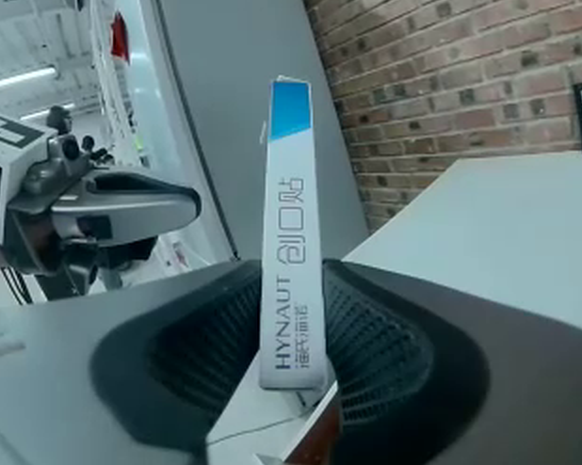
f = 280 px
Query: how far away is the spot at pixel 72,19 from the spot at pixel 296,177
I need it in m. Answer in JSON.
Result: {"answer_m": 3.724}
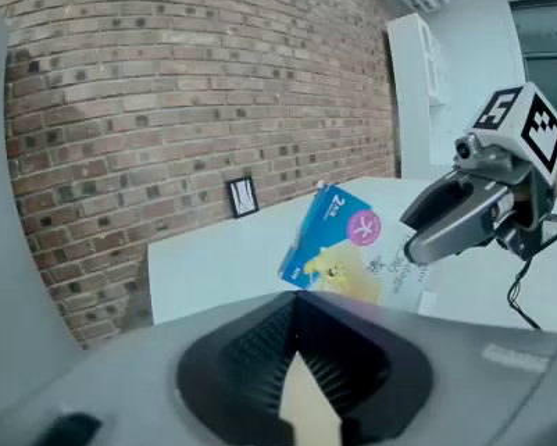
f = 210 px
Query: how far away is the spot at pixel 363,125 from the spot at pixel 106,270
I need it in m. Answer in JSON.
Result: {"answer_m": 1.511}
